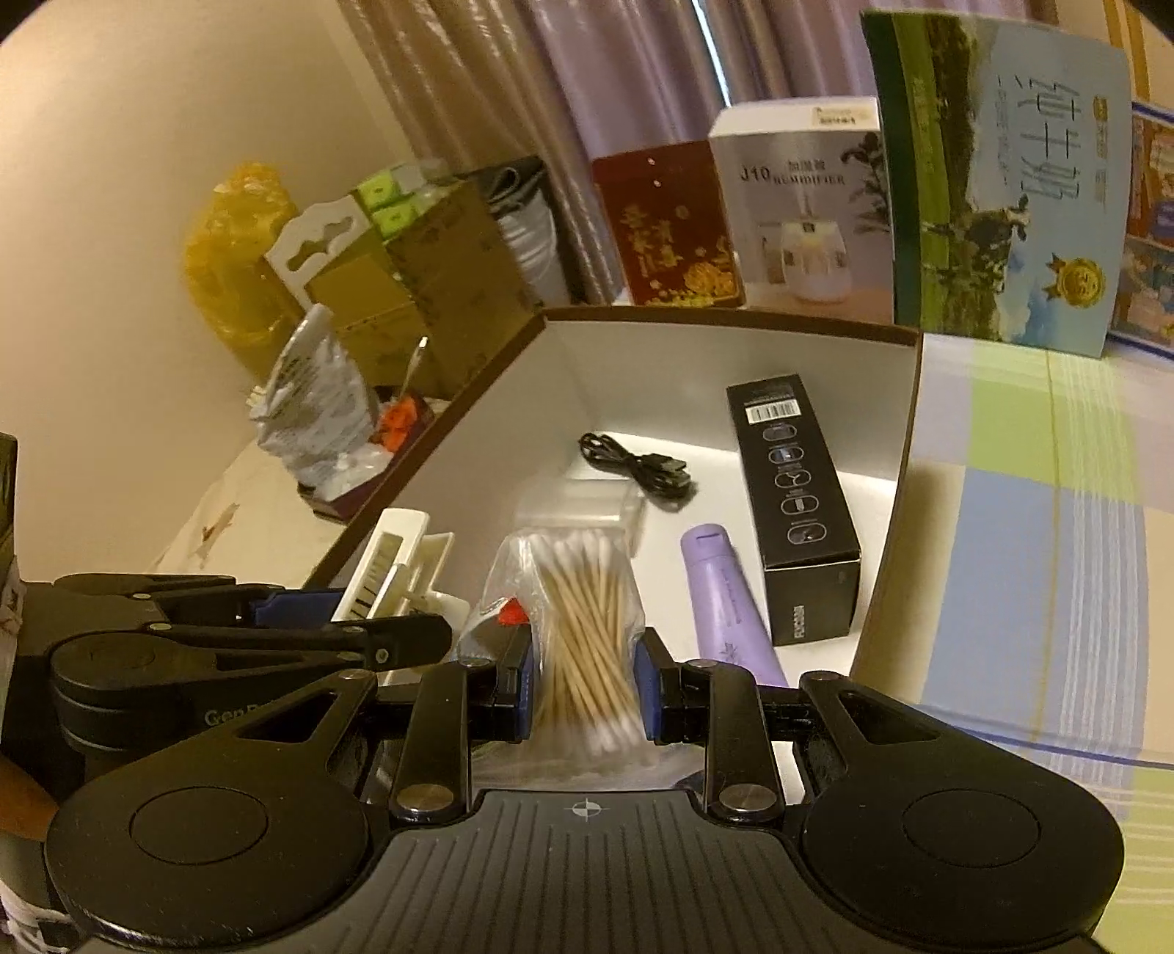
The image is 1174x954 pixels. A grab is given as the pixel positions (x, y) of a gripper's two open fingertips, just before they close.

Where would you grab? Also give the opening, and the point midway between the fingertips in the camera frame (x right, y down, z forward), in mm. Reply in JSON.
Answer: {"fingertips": [[866, 517], [921, 530]], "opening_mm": 25, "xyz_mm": [130, 7, 207]}

